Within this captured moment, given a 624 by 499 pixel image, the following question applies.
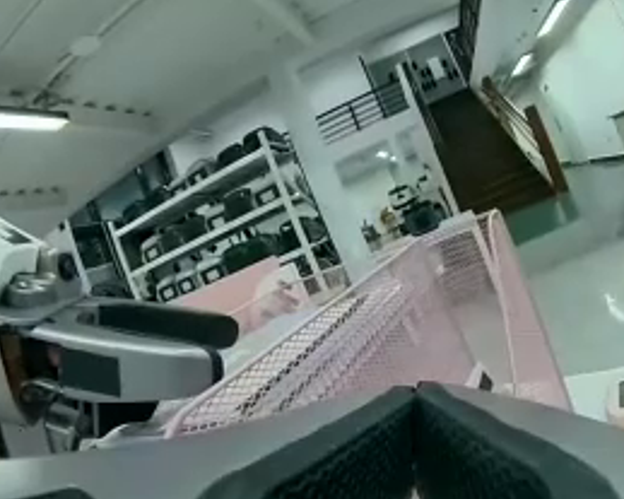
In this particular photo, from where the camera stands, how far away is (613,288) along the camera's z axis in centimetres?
179.4

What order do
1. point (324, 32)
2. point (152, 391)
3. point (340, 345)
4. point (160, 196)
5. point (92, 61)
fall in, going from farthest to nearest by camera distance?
point (160, 196) > point (324, 32) > point (92, 61) > point (340, 345) > point (152, 391)

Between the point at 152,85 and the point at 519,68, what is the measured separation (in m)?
4.308

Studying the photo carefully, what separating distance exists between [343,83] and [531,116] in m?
2.610

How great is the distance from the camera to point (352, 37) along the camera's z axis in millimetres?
2803

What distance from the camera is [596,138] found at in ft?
12.845

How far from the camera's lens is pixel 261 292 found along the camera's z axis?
19.89 inches

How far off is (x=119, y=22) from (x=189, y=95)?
1309 millimetres

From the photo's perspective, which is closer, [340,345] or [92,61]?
[340,345]

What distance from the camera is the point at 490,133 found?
13.196 feet

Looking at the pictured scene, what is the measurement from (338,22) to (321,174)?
1.349 metres

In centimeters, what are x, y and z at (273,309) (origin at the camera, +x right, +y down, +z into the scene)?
(-5.1, 7.8, 48.9)

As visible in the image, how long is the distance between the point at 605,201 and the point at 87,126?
16.462ft

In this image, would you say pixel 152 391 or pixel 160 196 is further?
pixel 160 196

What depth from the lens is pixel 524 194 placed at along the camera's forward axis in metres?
3.902

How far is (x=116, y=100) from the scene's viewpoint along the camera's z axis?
121.98 inches

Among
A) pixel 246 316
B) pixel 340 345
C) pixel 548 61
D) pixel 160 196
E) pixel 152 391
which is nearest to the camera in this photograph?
pixel 152 391

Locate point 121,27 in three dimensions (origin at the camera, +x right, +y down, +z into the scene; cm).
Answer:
(-138.0, -143.0, 221.4)

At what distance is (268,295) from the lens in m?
0.484

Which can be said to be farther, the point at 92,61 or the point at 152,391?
the point at 92,61

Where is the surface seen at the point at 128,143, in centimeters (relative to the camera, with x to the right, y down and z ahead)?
(-200.9, -107.5, 383.8)

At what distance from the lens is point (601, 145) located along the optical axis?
3867 millimetres

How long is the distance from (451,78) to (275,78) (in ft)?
8.369
